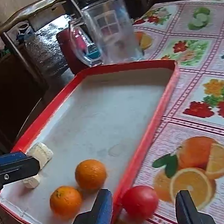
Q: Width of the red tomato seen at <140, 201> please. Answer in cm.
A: 3.2 cm
